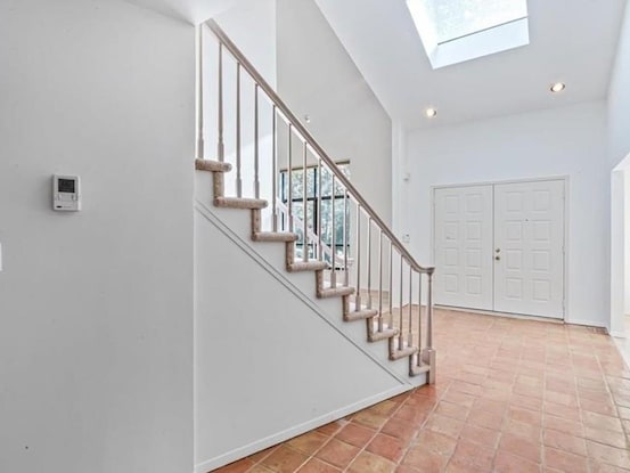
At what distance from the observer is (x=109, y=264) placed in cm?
169

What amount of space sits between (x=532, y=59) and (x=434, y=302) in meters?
3.67

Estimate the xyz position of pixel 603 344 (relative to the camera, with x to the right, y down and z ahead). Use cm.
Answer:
(323, 121, 418)

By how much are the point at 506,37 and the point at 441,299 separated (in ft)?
12.4

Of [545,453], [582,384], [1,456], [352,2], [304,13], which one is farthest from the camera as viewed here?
[304,13]

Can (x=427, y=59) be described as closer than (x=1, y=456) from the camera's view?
No

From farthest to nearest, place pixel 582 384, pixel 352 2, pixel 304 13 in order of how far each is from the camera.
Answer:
pixel 304 13 > pixel 352 2 > pixel 582 384

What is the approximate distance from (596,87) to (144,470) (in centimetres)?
600

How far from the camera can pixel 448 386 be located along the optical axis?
307cm

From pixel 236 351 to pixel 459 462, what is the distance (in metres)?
1.38

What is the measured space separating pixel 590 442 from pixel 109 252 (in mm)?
2904

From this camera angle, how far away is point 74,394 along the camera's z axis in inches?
63.3

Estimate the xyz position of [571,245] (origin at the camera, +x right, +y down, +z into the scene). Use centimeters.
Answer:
(348, 12, 506)

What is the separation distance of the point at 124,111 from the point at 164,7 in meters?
0.52

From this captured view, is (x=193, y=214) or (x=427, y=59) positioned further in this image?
(x=427, y=59)

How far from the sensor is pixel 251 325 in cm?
211

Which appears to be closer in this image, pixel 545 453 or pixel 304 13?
pixel 545 453

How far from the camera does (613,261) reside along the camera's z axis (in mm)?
4546

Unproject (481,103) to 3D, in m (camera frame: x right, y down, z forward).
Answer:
(2.39, -1.92, 5.38)

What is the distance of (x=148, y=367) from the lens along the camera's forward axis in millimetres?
1797

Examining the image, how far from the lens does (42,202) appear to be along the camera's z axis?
154 centimetres

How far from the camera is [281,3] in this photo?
5.52 meters

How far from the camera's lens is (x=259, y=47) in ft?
12.9
